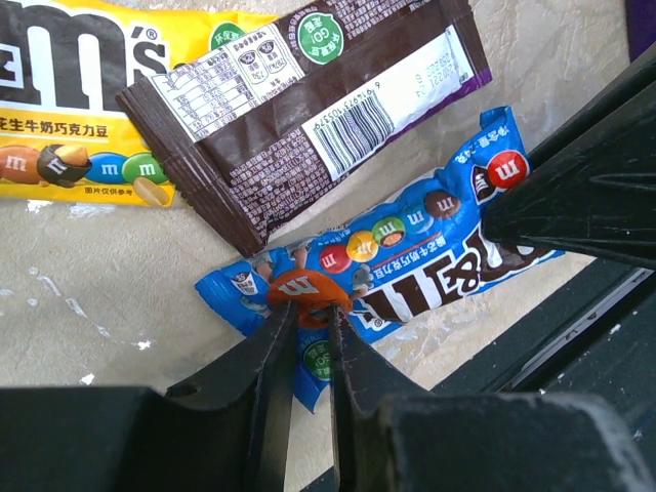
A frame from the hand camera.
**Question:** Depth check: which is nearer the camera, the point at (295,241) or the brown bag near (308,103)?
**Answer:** The brown bag near (308,103)

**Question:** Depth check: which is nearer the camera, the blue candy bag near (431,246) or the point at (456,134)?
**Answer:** The blue candy bag near (431,246)

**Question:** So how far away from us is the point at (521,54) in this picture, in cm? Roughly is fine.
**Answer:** 18 cm

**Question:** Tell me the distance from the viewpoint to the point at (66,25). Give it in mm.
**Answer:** 106 mm

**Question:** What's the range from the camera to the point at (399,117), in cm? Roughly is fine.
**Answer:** 15 cm

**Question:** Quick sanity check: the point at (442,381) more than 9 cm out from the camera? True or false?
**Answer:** True

